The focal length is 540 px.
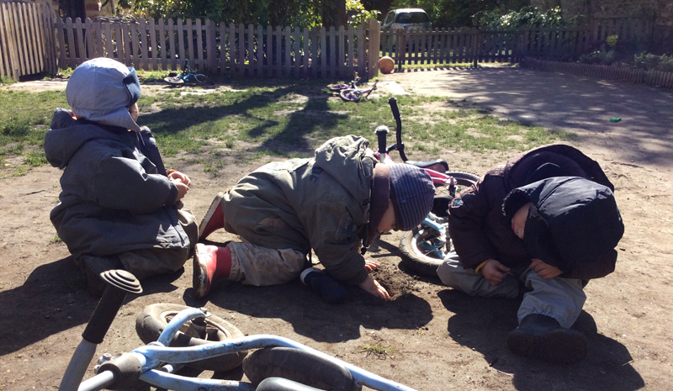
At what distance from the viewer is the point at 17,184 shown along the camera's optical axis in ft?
15.9

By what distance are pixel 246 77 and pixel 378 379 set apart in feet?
41.5

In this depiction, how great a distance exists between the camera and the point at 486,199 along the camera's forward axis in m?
3.05

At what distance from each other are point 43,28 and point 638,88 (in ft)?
46.6

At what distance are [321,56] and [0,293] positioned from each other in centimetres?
1146

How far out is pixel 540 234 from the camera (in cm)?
237

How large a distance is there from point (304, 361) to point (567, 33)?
62.3 feet

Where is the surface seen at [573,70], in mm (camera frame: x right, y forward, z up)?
(6981, 15805, 3695)

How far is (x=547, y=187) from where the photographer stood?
95.6 inches

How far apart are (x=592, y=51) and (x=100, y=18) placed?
1547 cm

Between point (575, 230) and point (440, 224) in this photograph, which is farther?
point (440, 224)

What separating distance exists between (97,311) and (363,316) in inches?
65.1

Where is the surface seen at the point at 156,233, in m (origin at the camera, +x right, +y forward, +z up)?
(-1.05, 3.13, -0.22)

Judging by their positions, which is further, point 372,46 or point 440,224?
point 372,46

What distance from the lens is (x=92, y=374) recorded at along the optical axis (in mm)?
2252

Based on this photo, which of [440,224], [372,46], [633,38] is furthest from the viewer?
[633,38]

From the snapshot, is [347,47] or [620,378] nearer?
[620,378]

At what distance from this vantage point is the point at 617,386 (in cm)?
241

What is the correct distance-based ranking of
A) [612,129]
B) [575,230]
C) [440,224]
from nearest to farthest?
1. [575,230]
2. [440,224]
3. [612,129]

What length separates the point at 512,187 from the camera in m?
2.94

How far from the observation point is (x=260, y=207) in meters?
3.26

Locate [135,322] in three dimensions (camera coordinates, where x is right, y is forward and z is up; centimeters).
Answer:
(-102, 272, -64)

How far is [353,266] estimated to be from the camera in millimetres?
3119
